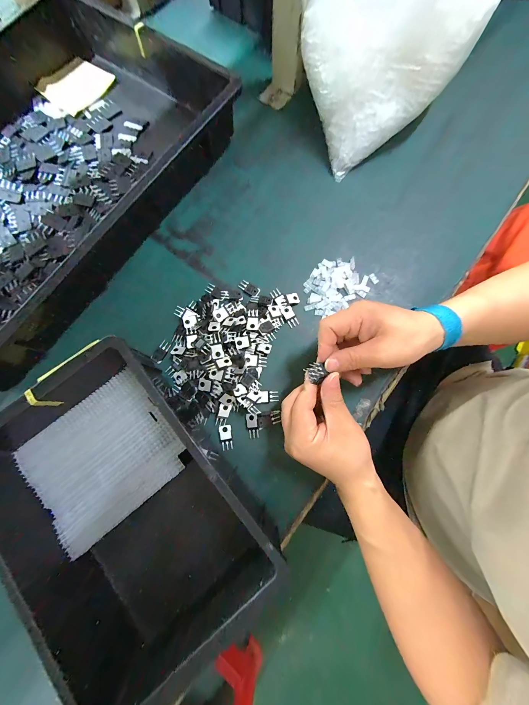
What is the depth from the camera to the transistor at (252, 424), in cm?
31.2
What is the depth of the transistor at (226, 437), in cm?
31.1
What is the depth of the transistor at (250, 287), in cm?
35.1
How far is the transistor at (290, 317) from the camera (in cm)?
34.2
